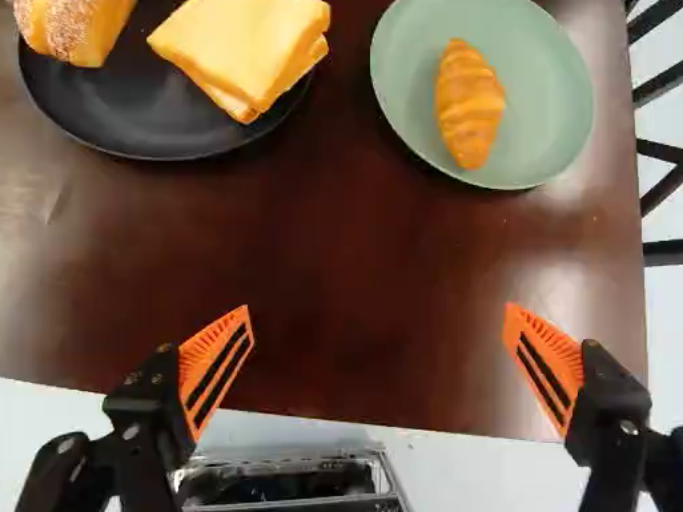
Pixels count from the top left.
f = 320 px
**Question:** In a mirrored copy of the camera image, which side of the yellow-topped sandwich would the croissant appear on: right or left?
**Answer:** Left.

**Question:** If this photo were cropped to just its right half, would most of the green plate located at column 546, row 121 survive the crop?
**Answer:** Yes.

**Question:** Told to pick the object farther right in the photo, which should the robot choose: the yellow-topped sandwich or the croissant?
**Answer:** The croissant.

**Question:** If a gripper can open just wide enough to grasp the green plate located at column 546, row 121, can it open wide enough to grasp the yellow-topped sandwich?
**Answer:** Yes.

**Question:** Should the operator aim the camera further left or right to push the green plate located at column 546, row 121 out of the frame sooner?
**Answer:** Left.

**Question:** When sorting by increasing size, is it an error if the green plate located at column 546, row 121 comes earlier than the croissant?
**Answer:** Yes.

